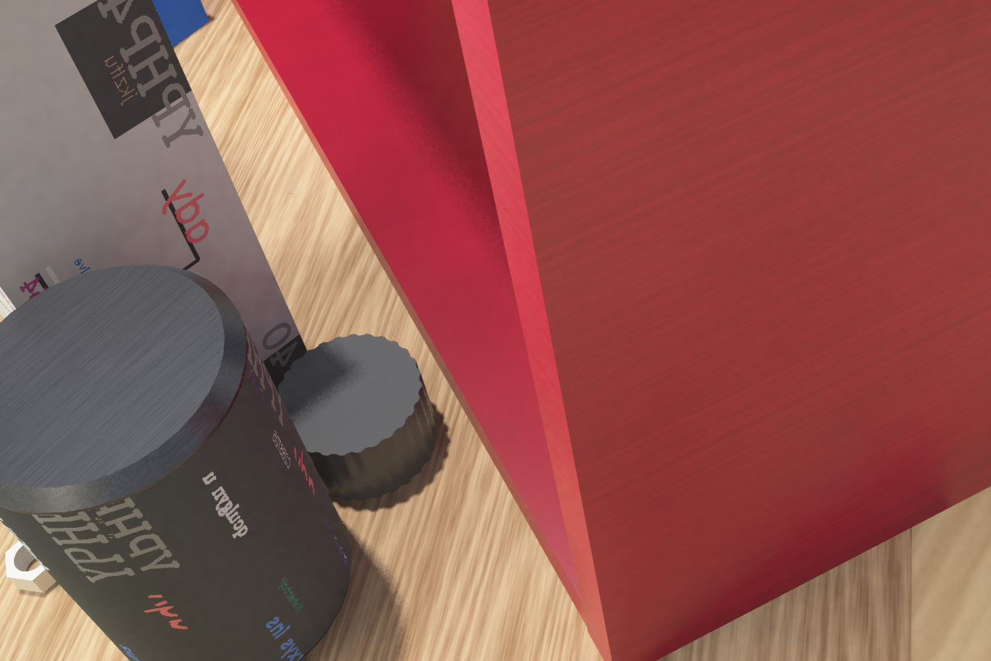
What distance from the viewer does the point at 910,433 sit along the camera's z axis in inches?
11.90

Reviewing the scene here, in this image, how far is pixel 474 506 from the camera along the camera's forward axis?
37.1 cm

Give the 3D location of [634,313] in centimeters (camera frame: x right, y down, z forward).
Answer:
(2.6, -0.3, 21.9)

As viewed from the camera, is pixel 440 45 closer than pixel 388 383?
No

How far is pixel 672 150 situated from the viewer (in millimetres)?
194

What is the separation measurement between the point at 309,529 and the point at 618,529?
95mm

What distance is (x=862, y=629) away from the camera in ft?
1.074

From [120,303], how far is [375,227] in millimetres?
150

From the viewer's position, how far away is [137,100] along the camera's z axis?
310mm

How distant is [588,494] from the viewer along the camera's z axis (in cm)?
25.5

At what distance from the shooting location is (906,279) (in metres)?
0.251

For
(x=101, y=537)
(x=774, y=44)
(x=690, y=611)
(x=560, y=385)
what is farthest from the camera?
(x=690, y=611)

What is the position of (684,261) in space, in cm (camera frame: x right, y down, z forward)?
(3.4, -1.2, 21.5)

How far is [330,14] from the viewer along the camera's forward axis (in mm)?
523

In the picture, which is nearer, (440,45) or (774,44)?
(774,44)

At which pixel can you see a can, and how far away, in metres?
(164, 471), 0.265 metres

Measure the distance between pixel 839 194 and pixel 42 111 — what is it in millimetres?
192

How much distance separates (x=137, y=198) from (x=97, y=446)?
0.281ft
